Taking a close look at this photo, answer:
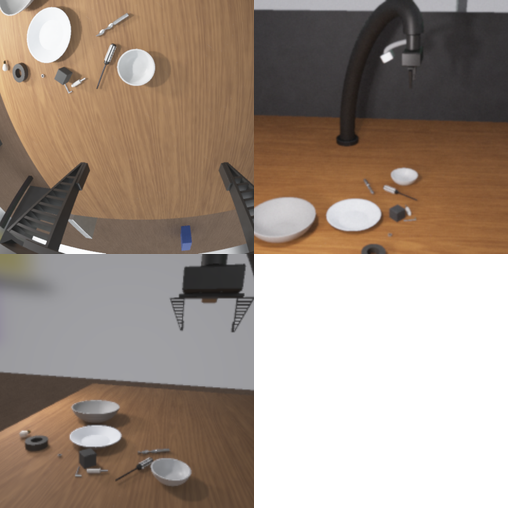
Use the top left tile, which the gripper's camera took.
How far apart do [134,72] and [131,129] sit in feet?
0.549

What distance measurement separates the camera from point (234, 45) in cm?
29.7

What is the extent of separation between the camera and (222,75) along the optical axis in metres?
0.343

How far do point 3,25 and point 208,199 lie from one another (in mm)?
1056

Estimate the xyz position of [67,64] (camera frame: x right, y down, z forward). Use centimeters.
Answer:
(-16.9, -16.9, 40.3)

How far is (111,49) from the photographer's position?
0.352 meters

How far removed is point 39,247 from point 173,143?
18.23 inches

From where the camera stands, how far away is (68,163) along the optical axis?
0.602 meters

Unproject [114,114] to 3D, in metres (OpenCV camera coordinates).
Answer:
(-0.036, -0.035, 0.456)

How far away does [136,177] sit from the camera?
0.578m

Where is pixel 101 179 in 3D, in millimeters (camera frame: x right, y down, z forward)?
(-106, 206, 614)

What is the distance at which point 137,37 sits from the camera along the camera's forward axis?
0.341 m

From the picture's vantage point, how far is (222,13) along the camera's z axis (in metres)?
0.264

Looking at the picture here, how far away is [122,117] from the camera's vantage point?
0.456 m

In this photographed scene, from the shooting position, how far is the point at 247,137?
41.7 centimetres
